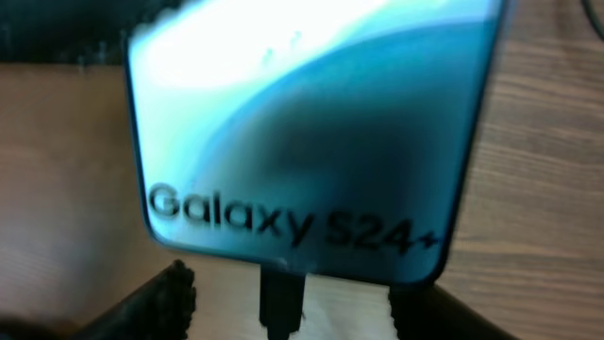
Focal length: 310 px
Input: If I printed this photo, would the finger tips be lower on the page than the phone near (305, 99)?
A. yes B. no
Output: A
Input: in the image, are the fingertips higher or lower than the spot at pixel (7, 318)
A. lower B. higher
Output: B
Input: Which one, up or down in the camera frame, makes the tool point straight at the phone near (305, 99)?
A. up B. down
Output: A
